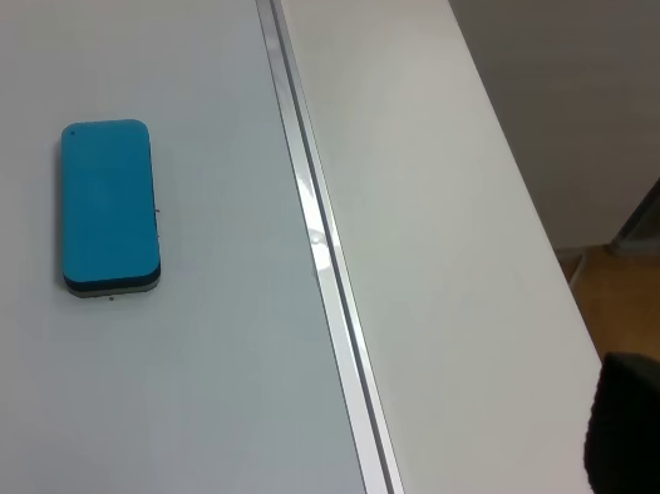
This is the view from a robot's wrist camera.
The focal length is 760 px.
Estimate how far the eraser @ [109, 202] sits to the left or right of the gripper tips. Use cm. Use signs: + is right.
-7.8
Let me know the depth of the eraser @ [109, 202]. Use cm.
42.8
